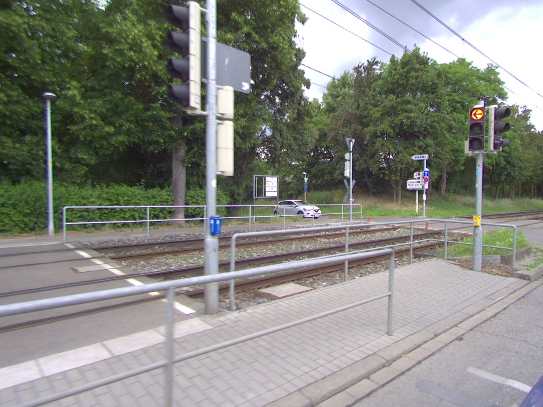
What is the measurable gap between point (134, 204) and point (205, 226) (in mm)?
2691

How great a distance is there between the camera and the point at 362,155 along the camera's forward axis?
3536 cm

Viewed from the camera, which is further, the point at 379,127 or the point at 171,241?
the point at 379,127

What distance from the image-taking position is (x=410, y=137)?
3130 cm

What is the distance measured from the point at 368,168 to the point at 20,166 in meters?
30.4

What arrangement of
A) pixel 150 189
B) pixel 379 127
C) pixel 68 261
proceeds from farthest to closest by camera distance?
pixel 379 127 → pixel 150 189 → pixel 68 261

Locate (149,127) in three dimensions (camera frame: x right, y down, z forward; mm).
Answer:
(-4538, -2754, 13024)

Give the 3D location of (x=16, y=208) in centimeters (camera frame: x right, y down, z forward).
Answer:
(-765, 14, 1064)

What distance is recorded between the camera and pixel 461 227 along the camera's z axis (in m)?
15.1

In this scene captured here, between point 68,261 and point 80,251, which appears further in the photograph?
point 80,251

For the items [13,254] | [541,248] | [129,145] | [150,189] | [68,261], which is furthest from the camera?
[129,145]

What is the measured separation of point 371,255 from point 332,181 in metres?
35.9

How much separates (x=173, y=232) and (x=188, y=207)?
295 cm

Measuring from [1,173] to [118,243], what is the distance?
500cm

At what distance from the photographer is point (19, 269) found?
20.5 ft

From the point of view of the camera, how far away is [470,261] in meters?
7.28

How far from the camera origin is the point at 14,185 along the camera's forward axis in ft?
36.6

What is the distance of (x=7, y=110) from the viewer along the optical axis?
10396mm

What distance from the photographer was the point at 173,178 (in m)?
14.0

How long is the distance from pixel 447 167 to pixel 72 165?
122ft

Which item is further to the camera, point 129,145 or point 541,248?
point 129,145

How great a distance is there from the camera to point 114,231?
37.7 ft

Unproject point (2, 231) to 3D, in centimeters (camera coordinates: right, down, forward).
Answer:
(-792, 79, 1046)
